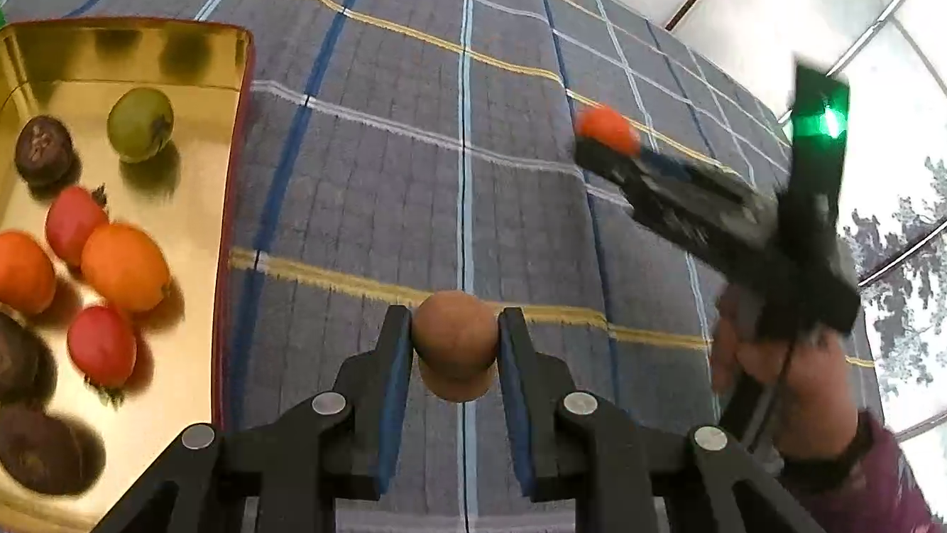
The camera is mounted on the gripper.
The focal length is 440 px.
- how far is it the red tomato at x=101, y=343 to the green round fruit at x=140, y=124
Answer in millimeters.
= 103
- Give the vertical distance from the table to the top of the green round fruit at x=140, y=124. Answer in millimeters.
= 34
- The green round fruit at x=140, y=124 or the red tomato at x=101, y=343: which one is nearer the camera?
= red tomato
